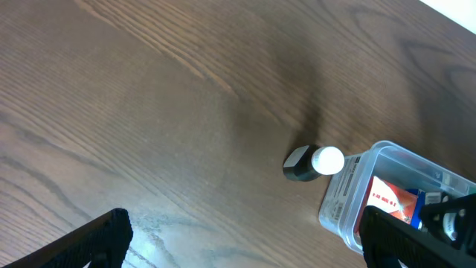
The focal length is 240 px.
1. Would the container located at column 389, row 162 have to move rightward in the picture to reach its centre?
no
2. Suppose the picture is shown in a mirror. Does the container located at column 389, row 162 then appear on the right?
no
